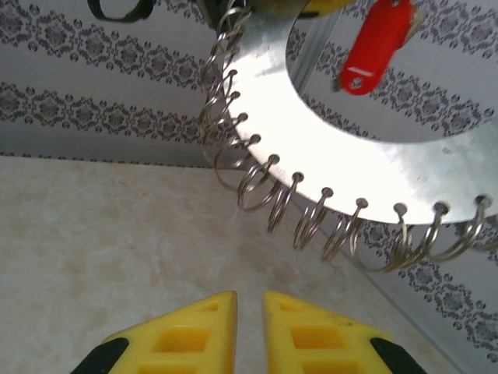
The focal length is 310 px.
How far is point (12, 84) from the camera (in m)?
0.516
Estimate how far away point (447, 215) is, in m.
0.097
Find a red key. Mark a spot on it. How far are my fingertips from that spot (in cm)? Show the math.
Where the fingertips would meet: pixel (251, 306), depth ≈ 9.3 cm
Red key: pixel (377, 43), depth ≈ 14.6 cm
Forward = object depth - fingertip depth = 14.6 - 9.3 = 5.3 cm
Right of the fingertips ≈ 6.1 cm
Down from the fingertips ≈ -10.6 cm
Straight-line distance = √(forward² + right² + down²) = √(5.3² + 6.1² + (-10.6)²) = 13.3 cm
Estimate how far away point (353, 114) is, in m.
0.706
